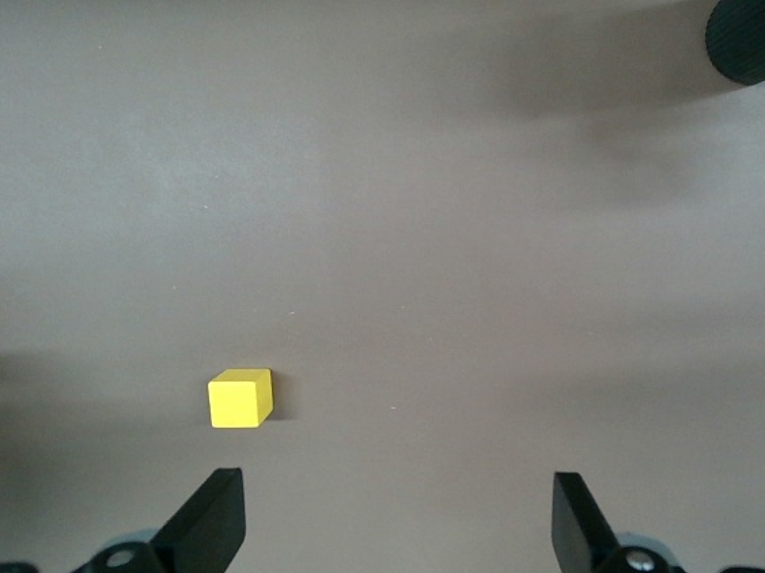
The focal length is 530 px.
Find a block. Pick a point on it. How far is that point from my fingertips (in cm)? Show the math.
Where the fingertips would meet: pixel (403, 485), depth ≈ 16.4 cm
Block: pixel (239, 397), depth ≈ 52.9 cm
Forward = object depth - fingertip depth = 52.9 - 16.4 = 36.5 cm
Right of the fingertips ≈ -18.9 cm
Down from the fingertips ≈ 4.4 cm
Straight-line distance = √(forward² + right² + down²) = √(36.5² + (-18.9)² + 4.4²) = 41.3 cm
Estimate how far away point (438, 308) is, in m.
0.568
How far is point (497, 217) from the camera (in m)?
0.553
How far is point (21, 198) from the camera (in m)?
0.557
